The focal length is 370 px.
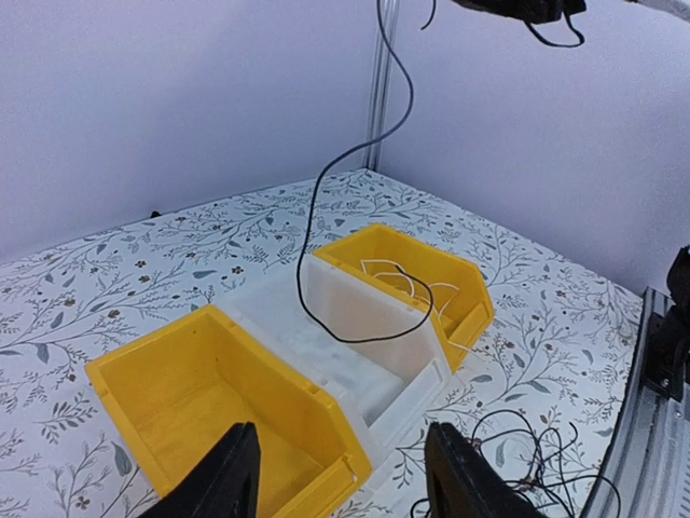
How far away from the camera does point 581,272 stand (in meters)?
0.562

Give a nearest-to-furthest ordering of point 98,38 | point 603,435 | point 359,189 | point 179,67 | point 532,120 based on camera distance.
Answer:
point 603,435, point 98,38, point 179,67, point 532,120, point 359,189

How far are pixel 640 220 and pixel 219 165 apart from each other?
810 mm

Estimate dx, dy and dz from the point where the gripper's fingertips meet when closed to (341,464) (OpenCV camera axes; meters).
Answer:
(-0.001, 0.085, 0.119)

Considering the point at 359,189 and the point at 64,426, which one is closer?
the point at 64,426

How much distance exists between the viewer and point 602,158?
0.549 meters

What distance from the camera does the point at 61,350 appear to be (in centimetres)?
30.7

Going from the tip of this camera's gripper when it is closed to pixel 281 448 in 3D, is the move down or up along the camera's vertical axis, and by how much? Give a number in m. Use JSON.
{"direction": "down", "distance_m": 0.101}

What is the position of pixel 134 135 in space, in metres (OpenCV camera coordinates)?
(-0.347, -0.198, 0.526)

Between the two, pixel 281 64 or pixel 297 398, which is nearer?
pixel 297 398

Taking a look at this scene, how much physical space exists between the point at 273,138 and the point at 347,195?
0.644 feet

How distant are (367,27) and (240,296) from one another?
2.436 ft

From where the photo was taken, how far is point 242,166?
70.6cm

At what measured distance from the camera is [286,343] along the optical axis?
14.39 inches

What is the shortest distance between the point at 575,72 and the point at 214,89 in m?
0.669

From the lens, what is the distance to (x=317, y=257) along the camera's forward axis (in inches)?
14.62

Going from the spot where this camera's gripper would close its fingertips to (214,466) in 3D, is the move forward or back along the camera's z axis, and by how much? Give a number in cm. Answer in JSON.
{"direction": "back", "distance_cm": 2.6}

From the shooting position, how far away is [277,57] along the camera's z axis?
64.8 cm

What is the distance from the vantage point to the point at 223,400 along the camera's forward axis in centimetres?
29.2

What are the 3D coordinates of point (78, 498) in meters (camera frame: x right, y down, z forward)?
(-0.200, 0.184, 0.186)

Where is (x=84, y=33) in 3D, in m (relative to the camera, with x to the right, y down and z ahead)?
(-0.388, -0.332, 0.391)

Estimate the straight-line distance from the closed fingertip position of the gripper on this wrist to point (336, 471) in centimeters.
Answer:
14.5

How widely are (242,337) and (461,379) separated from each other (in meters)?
0.221

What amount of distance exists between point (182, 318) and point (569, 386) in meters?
0.395

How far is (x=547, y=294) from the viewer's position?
493 millimetres

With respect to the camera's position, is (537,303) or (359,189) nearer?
(537,303)

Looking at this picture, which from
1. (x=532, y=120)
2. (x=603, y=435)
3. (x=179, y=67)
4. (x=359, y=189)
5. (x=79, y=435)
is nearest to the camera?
(x=79, y=435)
